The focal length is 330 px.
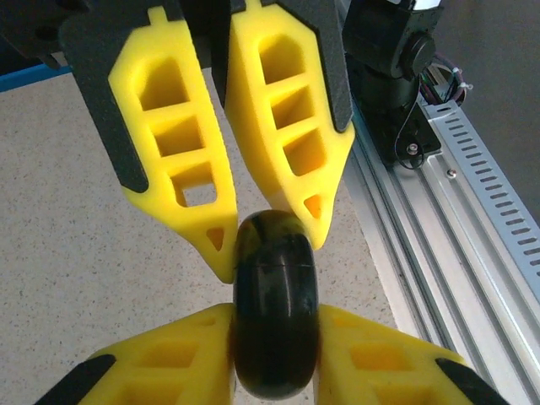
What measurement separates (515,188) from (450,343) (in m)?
0.189

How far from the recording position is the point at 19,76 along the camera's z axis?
615mm

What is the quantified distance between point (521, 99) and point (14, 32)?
0.510m

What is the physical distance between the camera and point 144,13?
67mm

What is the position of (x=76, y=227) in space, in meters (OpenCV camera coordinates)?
(-0.255, 0.033, 0.429)

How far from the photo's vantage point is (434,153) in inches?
15.22

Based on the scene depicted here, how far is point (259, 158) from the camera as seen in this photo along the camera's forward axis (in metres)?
0.092

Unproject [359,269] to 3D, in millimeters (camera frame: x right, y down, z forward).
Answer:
(94, 71, 345)

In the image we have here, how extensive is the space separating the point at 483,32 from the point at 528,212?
0.940 ft

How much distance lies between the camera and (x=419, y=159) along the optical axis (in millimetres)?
382

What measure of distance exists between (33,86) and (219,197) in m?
0.680

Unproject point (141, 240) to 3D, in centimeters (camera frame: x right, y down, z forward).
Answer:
(-15.9, 4.7, 40.5)

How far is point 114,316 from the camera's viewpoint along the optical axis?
366 millimetres

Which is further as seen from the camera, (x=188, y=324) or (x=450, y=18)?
(x=450, y=18)

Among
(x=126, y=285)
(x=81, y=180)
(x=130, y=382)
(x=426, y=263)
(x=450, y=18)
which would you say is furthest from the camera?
(x=450, y=18)

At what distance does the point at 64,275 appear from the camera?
400 mm

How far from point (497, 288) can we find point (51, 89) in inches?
27.98

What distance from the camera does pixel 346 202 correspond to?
380mm

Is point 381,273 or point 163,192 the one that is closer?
point 163,192

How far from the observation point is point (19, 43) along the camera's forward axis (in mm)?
88

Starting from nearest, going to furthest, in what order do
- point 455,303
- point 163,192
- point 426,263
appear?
point 163,192 → point 455,303 → point 426,263

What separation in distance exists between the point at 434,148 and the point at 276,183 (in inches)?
13.97

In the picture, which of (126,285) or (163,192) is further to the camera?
(126,285)
